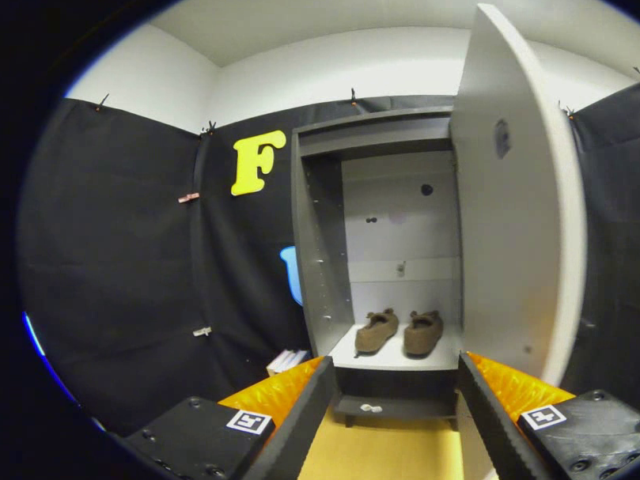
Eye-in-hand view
- what's the real distance point (x=394, y=278) to point (x=601, y=335)
Report lengths in mm.
- Around 967 mm
- Say the depth of point (x=585, y=273). Report lengths in mm.
- Around 642 mm
- Let me know the depth of point (x=369, y=162). Report lengths in mm.
- Around 793 mm
- What is the depth value of point (x=601, y=335)? Report lengths in mm.
- Around 499 mm
- Roughly how far is point (x=369, y=162) from point (x=585, y=273) in the actual scene? Report lengths in mm.
- Around 1038 mm
